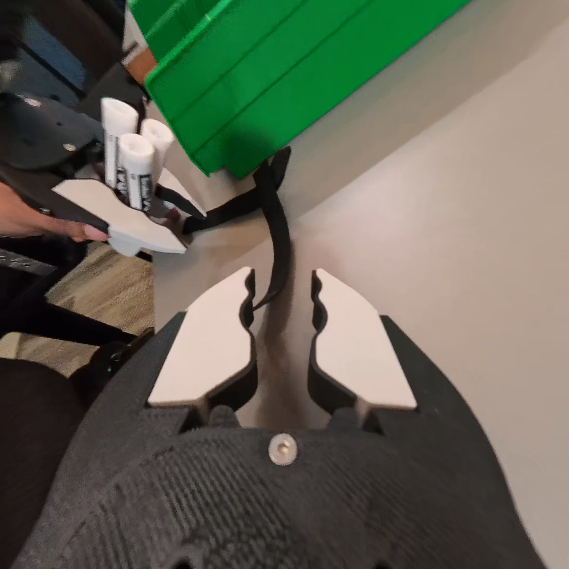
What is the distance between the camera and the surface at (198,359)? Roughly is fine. 0.07 m
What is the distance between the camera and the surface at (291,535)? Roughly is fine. 0.04 m
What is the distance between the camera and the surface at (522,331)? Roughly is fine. 0.11 m
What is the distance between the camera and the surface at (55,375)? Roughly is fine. 0.25 m
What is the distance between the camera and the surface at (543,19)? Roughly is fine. 0.16 m
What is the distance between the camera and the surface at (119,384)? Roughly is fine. 0.07 m
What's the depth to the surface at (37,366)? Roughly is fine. 0.26 m
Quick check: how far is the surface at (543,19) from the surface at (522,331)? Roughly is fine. 0.21 m
